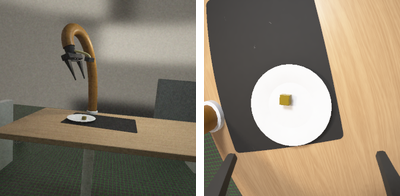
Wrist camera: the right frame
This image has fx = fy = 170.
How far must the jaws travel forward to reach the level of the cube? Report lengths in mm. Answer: Estimated 230 mm.
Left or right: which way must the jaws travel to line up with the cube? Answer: It's left for the cube.
